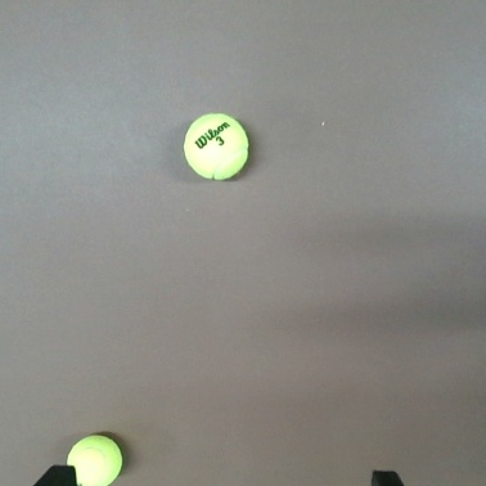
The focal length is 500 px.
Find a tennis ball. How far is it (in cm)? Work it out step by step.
Position in the image: (216, 144)
Edge pixels: (216, 113), (216, 179)
Size in the image = 179 - 113 = 66 px
True size ≈ 6.6 cm
Depth = focal length × true size / size in the image = 500 × 6.6 / 66 = 50.0 cm
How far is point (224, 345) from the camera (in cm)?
63.3
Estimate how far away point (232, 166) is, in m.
0.527
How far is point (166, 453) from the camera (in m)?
0.673
